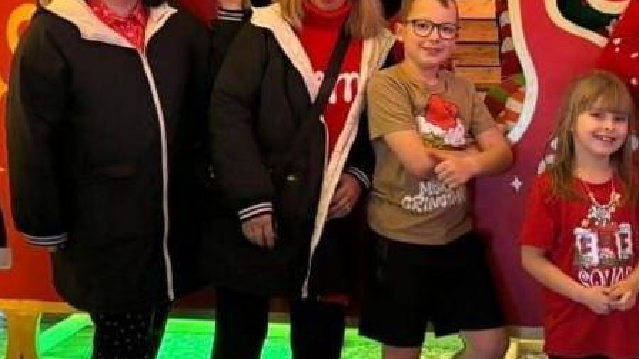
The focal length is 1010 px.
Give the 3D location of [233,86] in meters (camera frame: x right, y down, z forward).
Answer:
(-0.22, -0.24, 2.64)

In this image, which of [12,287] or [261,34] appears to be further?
[12,287]

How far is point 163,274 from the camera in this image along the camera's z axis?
2713mm

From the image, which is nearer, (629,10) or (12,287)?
(629,10)

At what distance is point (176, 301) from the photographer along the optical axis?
3.12 metres

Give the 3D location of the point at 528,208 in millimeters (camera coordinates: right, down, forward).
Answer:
(535, 75, 2568)

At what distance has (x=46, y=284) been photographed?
3.21 meters

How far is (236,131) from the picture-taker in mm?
2604

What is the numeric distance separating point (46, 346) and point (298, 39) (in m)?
2.46

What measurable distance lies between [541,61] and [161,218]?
1134mm

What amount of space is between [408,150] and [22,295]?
4.59 feet

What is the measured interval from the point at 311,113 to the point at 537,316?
0.90m

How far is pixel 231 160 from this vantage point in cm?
259

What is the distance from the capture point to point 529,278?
2.90m

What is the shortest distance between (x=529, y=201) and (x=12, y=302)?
1674 mm

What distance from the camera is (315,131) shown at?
8.73 feet

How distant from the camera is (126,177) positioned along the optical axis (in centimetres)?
260

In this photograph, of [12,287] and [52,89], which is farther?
[12,287]

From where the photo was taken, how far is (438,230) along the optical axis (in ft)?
8.73

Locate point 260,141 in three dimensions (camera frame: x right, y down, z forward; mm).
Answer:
(-154, -101, 2684)

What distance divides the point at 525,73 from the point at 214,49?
2.90 ft
